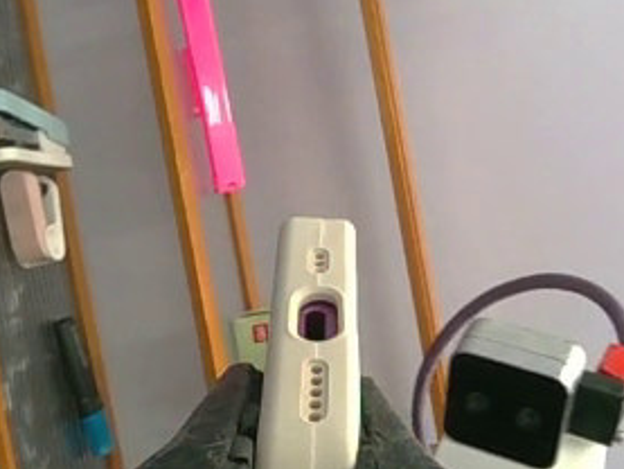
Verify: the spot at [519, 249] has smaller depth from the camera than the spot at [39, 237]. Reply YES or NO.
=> NO
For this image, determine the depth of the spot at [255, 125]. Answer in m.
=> 0.801 m
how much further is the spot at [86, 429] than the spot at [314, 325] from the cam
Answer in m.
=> 0.602 m
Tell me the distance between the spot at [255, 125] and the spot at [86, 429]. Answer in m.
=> 0.275 m
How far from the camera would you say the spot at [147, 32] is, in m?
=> 0.616 m
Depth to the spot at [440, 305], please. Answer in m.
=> 0.787 m
